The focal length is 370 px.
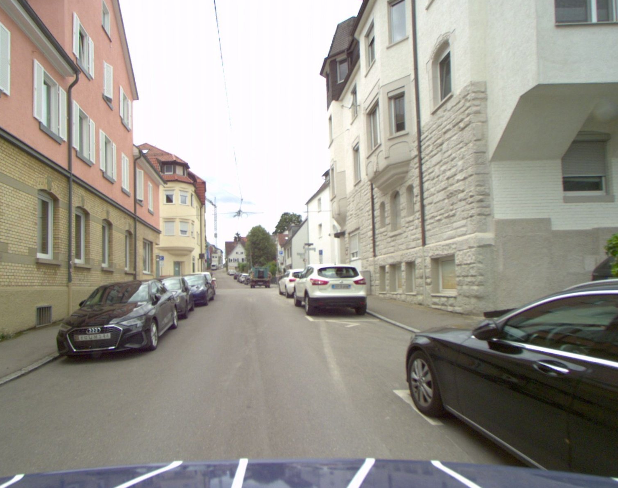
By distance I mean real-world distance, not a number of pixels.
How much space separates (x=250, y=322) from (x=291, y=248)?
45132 mm

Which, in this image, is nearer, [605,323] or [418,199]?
[605,323]

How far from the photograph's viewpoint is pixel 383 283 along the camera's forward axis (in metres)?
16.7

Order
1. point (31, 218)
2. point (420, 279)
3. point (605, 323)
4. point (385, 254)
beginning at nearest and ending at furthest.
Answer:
1. point (605, 323)
2. point (31, 218)
3. point (420, 279)
4. point (385, 254)

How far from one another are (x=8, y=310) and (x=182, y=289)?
512 cm

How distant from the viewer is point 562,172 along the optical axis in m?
10.6

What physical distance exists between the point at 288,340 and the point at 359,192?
13071 millimetres

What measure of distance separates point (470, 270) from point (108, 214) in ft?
42.6

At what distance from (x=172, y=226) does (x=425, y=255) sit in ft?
91.3

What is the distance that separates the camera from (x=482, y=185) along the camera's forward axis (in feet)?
33.4

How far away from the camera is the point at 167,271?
113ft

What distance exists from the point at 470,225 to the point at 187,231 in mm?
29841

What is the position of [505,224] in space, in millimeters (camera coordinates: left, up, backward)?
(-4586, 414, -10089)

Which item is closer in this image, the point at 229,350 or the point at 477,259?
the point at 229,350

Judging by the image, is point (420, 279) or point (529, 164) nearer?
point (529, 164)

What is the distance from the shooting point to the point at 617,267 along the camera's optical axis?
643 cm

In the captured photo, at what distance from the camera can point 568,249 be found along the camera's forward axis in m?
10.3

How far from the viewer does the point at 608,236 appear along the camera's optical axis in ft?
33.9

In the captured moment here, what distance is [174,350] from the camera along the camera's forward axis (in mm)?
7420

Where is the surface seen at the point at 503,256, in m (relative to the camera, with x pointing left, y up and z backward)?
(-4.53, -0.35, -10.00)

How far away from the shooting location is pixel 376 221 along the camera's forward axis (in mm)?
17360

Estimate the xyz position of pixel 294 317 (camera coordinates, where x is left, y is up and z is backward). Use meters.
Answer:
(0.53, -2.29, -11.48)

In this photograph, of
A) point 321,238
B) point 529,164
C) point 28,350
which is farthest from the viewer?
point 321,238
